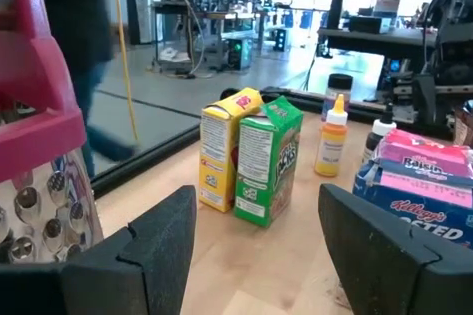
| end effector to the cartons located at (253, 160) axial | 21 cm. |
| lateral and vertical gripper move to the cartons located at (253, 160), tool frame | Right 2 cm / down 8 cm. |
